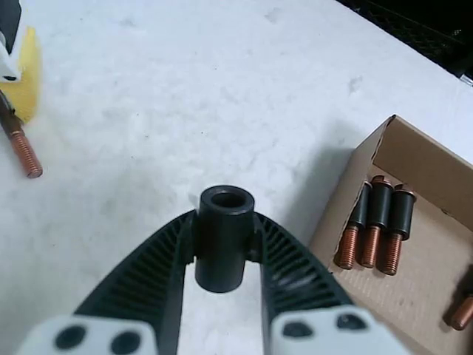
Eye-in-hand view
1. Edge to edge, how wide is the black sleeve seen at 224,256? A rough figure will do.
27 mm
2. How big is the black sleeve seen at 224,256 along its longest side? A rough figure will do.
43 mm
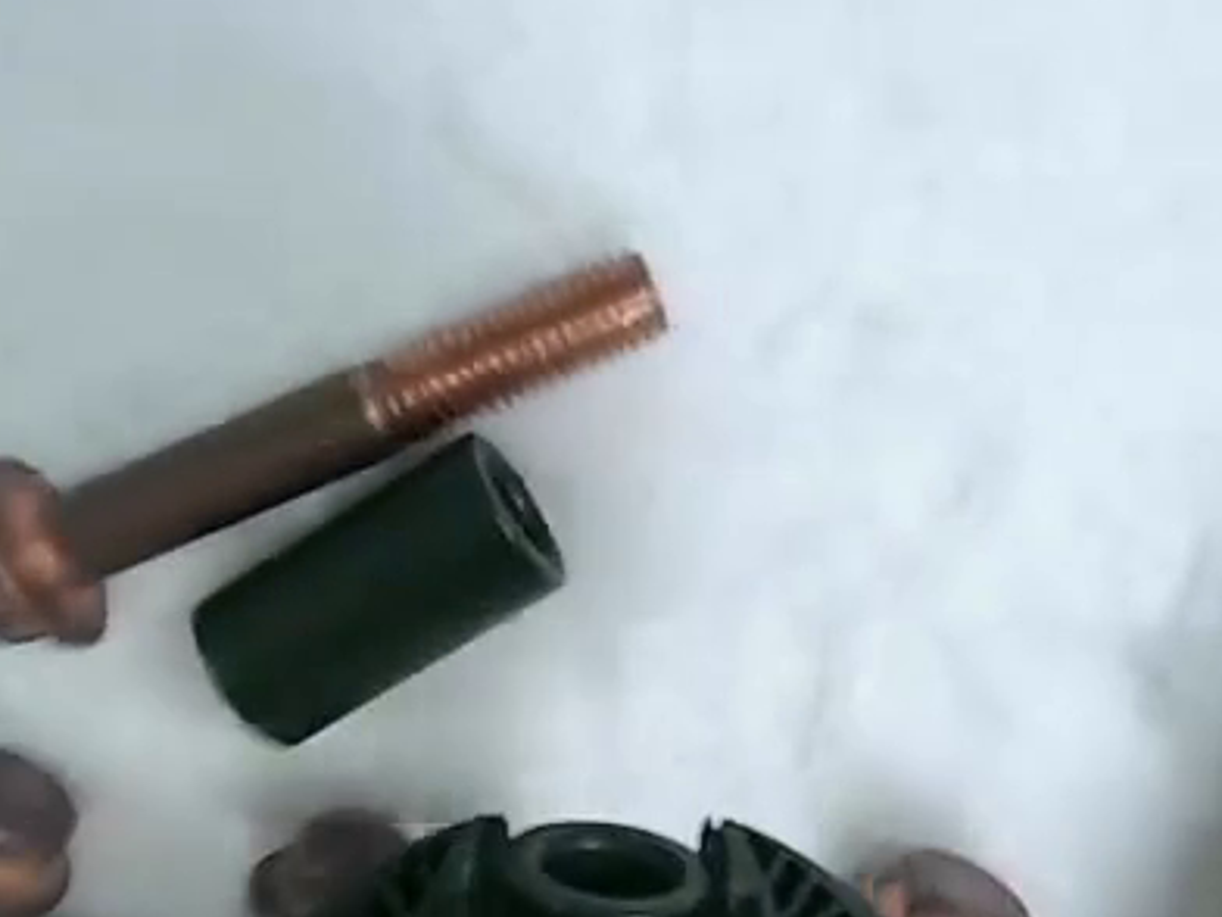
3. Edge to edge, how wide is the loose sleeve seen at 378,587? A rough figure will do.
17 mm
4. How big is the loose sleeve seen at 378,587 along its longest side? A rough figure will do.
36 mm
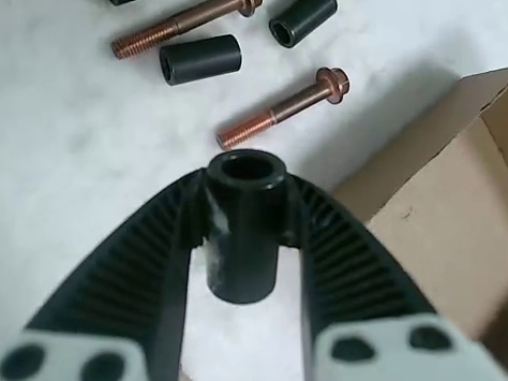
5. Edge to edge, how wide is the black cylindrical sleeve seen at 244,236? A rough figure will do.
19 mm
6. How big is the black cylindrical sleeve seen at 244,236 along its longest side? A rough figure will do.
41 mm
